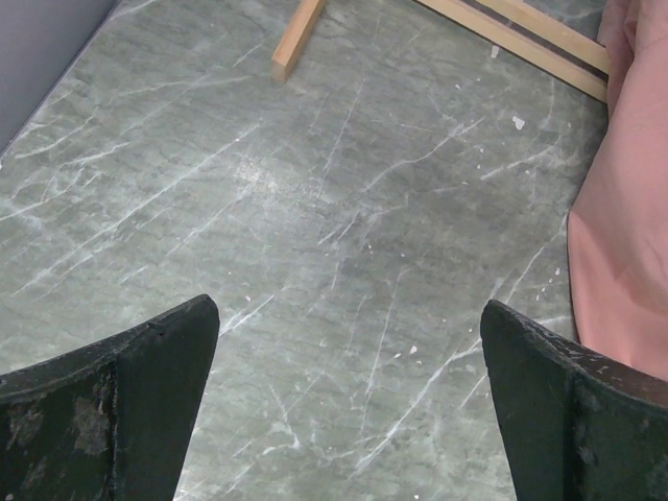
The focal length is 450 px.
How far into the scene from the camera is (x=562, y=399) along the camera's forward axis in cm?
8.4

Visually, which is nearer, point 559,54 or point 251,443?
point 251,443

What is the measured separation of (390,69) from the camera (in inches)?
14.91

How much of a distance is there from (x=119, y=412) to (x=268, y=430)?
9.10 inches

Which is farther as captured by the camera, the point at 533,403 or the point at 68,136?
the point at 68,136

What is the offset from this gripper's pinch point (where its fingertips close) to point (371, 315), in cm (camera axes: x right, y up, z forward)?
(2.3, -3.0, 18.4)

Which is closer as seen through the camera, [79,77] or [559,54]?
[79,77]

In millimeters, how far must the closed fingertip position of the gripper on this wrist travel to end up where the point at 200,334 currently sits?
46

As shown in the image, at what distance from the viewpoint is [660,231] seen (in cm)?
30.7

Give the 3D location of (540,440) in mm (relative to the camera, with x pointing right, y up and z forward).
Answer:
(45, -42, 95)

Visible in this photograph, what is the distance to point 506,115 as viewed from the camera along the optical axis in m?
0.39

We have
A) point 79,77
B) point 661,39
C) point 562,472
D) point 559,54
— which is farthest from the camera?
point 559,54

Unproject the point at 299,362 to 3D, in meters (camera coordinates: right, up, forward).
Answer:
(-0.024, -0.079, 0.318)

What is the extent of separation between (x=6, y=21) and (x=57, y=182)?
0.10 metres

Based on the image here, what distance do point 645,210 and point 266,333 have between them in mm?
288

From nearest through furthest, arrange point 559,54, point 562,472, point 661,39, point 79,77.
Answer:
point 562,472
point 661,39
point 79,77
point 559,54

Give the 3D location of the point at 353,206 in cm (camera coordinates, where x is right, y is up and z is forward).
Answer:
(1.6, 3.4, 34.8)

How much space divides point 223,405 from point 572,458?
10.31 inches

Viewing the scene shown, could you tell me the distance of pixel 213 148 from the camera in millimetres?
340

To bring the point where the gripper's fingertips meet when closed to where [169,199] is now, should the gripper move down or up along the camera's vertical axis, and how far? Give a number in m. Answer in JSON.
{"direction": "up", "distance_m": 0.054}

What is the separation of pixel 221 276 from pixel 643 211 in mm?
309

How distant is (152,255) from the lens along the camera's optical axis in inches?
12.50

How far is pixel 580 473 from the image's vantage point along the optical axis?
0.08 meters

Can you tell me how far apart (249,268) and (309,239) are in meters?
0.05

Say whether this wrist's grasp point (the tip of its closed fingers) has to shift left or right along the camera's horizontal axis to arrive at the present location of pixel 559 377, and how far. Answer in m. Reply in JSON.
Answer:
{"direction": "right", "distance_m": 0.040}

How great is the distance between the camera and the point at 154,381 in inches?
4.25

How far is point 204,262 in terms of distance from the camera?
32.2cm
